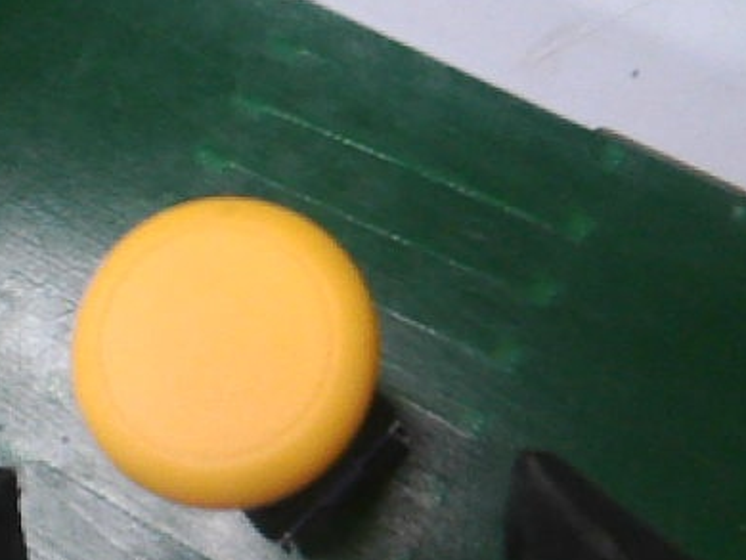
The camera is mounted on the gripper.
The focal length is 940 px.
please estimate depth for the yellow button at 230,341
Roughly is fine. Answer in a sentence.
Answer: Seen from the camera, the yellow button at 230,341 lies at a depth of 12 centimeters.
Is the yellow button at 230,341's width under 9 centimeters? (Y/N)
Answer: Y.
